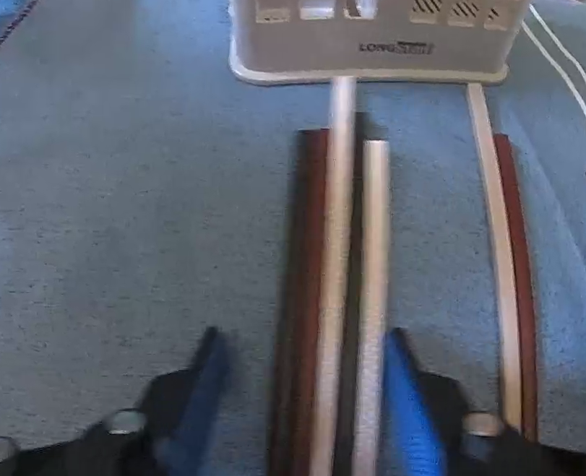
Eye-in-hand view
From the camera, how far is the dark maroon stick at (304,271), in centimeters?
14.1 cm.
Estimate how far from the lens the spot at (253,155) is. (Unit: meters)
0.166 m.
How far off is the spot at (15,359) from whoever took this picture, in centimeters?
12.0 cm.
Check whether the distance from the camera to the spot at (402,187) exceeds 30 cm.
No.
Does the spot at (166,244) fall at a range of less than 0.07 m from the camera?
No.
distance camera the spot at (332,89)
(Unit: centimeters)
18.7 cm.
